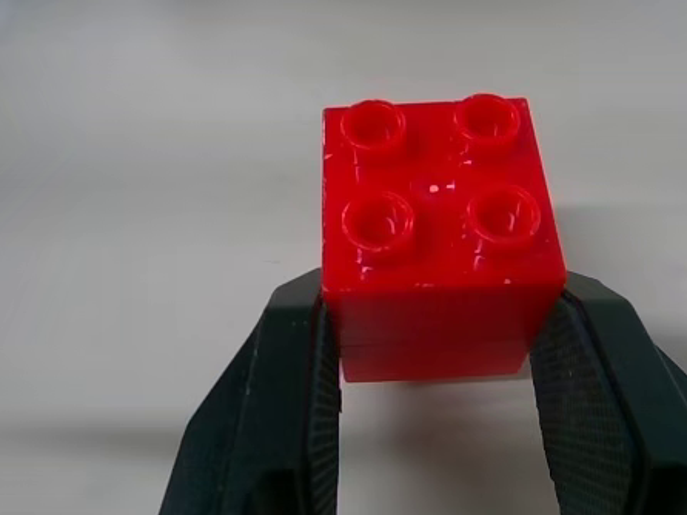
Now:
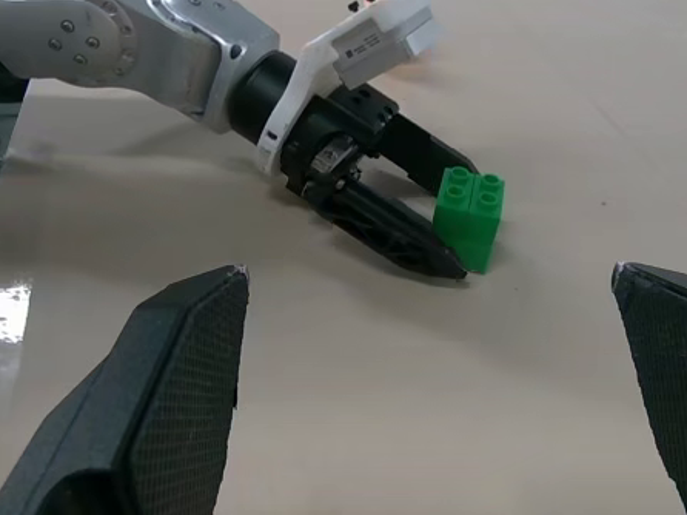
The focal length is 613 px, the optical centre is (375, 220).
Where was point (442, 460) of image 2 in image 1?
[569, 35]
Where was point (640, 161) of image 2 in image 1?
out of view
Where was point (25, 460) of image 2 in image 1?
on the gripper
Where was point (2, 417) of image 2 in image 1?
[3, 18]
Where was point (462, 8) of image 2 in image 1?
out of view
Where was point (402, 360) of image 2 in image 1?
out of view
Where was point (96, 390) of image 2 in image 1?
on the gripper
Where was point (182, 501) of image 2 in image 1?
on the gripper
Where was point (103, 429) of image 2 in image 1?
on the gripper
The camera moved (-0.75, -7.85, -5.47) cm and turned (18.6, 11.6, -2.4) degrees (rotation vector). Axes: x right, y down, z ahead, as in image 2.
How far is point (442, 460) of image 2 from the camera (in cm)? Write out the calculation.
Match in image 1: (569, 35)
Lens distortion: small
Without the rotation = (569, 35) rotated by (-18.6, -11.6, 2.4) degrees = (436, 248)
Parallax in y = 248 − 460 = -212 px
Pixels from centre = 248 − 220 = 28 px
Depth = (focal length × move down − pixels from centre × move ahead) / parallax = (613 × (-7.85) − 28 × (-5.47)) / (-212) = (-4812.05 − (-153.16)) / (-212) = -4658.89 / (-212) = 22.0 cm
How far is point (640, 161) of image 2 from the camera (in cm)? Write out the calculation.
Match in image 1: out of view, so can't triangulate
Depth ≈ 38.3 cm
